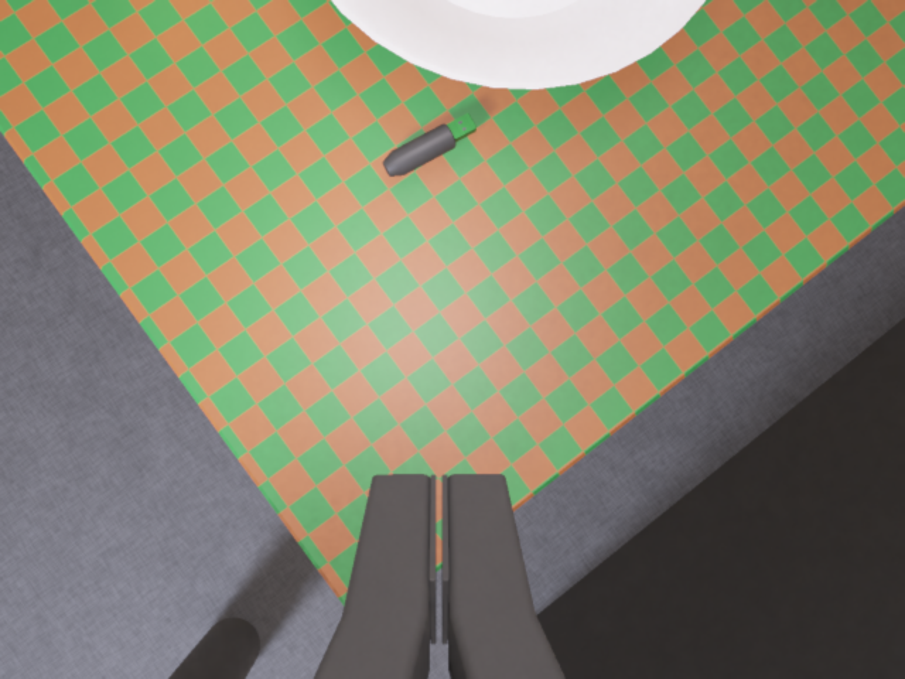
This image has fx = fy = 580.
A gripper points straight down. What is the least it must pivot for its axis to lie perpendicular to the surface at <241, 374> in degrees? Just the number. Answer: 0
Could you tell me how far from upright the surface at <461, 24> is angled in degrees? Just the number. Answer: 69
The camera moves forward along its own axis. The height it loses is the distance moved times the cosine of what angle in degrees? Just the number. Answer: 6
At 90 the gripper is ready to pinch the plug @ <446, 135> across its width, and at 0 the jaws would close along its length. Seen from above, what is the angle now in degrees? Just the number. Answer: 30
